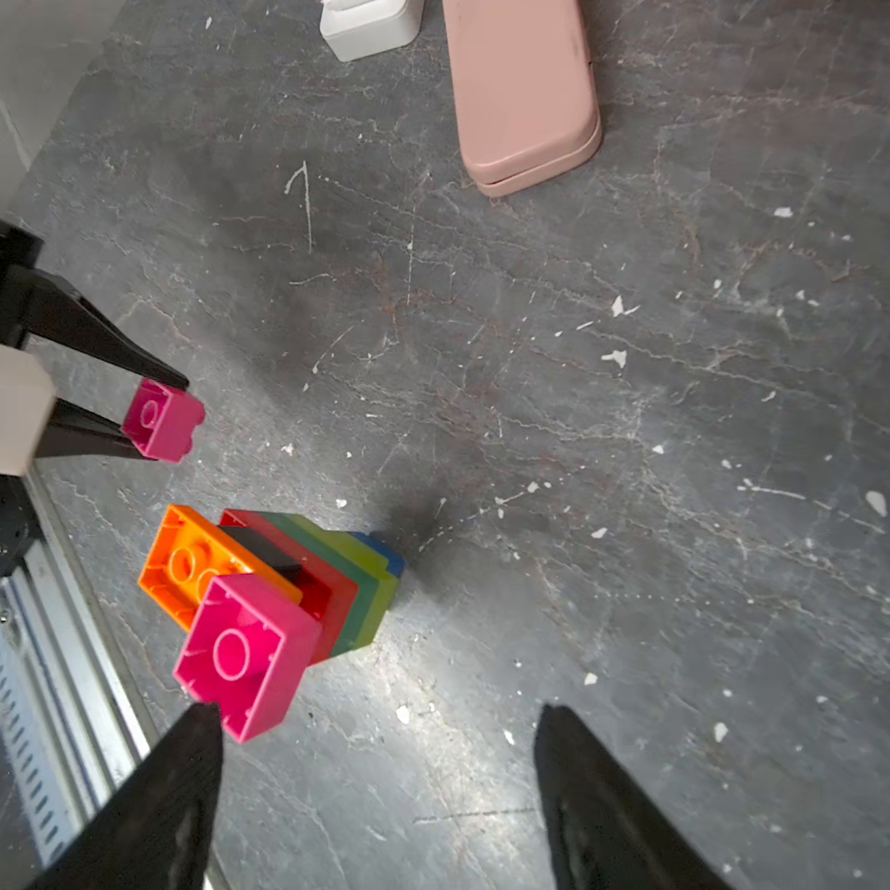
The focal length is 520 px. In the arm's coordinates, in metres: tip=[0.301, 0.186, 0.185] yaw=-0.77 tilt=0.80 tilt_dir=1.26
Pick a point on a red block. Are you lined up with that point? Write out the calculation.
Red block: at (328, 589)
Spot straight below the gripper: (540, 630)
Error right in the image ≈ -0.064 m
Error up in the image ≈ 0.019 m
Image right, in the arm's axes = (cos(yaw), sin(yaw)) = (cos(-0.77), sin(-0.77)) = (0.718, -0.696)
Image up, in the arm's axes = (-sin(yaw), cos(yaw)) = (0.696, 0.718)
Move = error right × image right + error up × image up = -0.064 × (0.718, -0.696) + 0.019 × (0.696, 0.718) = (-0.033, 0.058) m
New position = tip + move = (0.301, 0.186) + (-0.033, 0.058) = (0.268, 0.244) m
Distance to move = √((-0.033)² + 0.058²) = 0.067 m
Lined up (within 0.02 m)? 0.067 ≥ 0.02, so no
